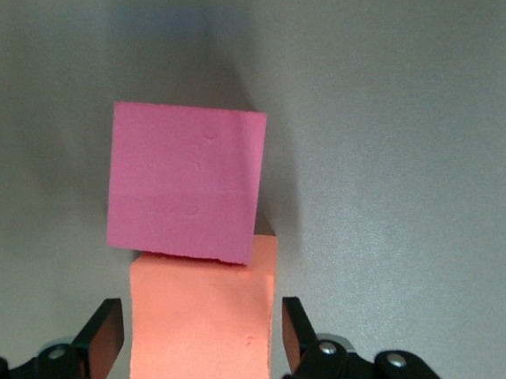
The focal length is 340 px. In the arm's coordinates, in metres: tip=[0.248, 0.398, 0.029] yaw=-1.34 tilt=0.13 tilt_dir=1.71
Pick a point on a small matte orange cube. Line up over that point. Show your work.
Small matte orange cube: pixel (203, 323)
Where the gripper would land: (202, 307)
Offset right in the image ≈ 0.005 m
Offset up in the image ≈ 0.005 m, ignoring height (the point only appears below the landing spot because of the viewpoint)
Image right, in the arm's axes = (cos(yaw), sin(yaw)) = (cos(-1.34), sin(-1.34)) = (0.229, -0.973)
Image up, in the arm's axes = (-sin(yaw), cos(yaw)) = (0.973, 0.229)
Move = offset right × image right + offset up × image up = 0.005 × (0.229, -0.973) + 0.005 × (0.973, 0.229) = (0.006, -0.004) m
Goal = tip + move = (0.248, 0.398) + (0.006, -0.004) = (0.254, 0.394) m
Length of the move = √(0.006² + (-0.004)²) = 0.007 m
Already lined up (within 0.02 m)? 0.007 < 0.02, so yes
